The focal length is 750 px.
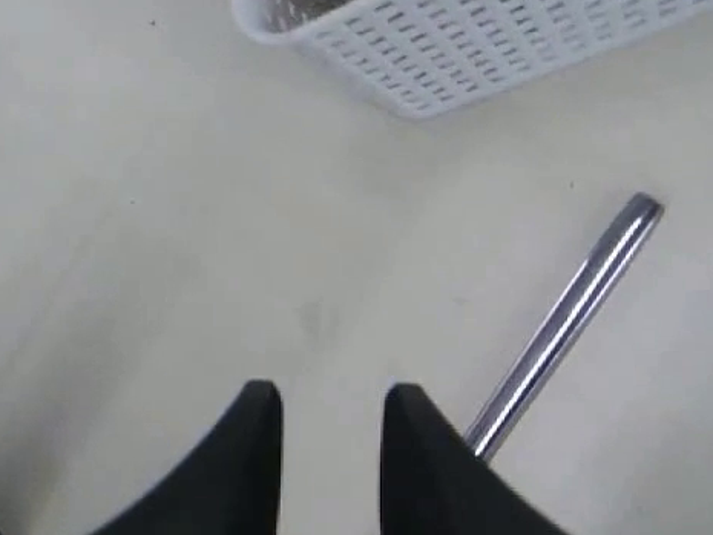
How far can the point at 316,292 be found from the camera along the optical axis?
0.295 metres

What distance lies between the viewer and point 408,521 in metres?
0.094

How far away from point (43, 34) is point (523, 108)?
281mm

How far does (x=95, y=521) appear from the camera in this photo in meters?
0.324

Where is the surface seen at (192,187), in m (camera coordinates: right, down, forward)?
(-0.074, -0.036, 0.336)

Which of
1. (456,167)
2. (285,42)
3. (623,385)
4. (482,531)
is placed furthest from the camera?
(456,167)

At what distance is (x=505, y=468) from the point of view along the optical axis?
0.825 feet

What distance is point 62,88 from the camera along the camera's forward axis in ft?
1.295

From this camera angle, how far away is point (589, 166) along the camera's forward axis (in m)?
0.258

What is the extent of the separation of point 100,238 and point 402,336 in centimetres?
16.7

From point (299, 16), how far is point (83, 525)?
23.6cm

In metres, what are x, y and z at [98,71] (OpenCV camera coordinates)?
(-0.133, -0.101, 0.383)

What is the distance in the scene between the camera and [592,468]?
0.788ft

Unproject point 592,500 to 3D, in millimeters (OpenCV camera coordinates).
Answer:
(72, 71, 239)

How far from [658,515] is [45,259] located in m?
0.293

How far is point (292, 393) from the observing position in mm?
292

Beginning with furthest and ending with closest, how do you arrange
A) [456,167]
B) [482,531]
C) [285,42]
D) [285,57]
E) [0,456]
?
[0,456], [285,57], [456,167], [285,42], [482,531]

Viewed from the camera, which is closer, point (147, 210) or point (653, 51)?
point (653, 51)

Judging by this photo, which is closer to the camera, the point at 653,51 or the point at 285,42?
the point at 285,42

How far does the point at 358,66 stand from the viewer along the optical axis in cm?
23.0

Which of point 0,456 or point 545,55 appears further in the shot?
point 0,456

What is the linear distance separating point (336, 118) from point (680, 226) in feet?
0.442

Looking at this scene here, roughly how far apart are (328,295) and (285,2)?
0.374 feet
